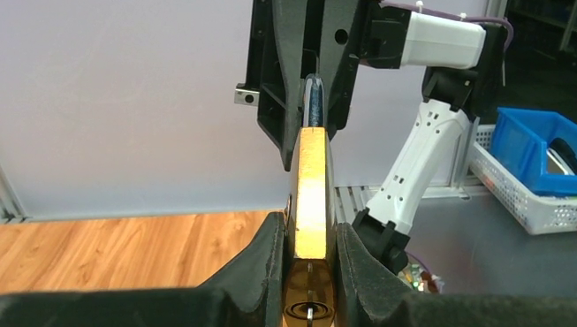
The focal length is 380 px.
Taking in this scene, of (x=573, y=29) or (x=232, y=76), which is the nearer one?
(x=232, y=76)

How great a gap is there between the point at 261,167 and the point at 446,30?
1.730 feet

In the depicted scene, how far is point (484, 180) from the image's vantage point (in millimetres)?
847

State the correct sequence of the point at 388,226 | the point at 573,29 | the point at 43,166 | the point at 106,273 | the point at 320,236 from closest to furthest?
the point at 320,236 → the point at 388,226 → the point at 106,273 → the point at 43,166 → the point at 573,29

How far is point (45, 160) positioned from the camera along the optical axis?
0.85m

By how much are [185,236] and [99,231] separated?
0.18 m

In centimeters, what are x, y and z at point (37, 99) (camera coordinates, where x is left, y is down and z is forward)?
(48.6, -12.4, 77.9)

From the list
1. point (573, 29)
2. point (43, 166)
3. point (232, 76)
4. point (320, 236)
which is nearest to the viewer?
point (320, 236)

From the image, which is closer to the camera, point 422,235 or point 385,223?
point 385,223

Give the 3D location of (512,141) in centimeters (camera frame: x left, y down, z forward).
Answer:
(-49.3, -4.8, 80.2)

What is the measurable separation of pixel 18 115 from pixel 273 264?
2.916 feet

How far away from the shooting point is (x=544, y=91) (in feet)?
11.48

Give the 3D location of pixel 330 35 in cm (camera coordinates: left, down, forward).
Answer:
(-2.4, -7.0, 21.2)

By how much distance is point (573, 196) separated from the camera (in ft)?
2.37

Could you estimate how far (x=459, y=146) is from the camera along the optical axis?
2.728ft

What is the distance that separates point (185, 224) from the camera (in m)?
0.81

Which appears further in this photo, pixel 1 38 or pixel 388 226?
pixel 1 38

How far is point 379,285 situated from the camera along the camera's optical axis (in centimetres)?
8.1

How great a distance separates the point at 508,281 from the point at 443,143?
0.30 meters

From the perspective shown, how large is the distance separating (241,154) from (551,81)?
411.2 centimetres

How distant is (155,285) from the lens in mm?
664

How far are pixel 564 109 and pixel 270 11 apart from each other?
3773 millimetres

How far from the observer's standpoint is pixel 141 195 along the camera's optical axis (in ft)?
2.94
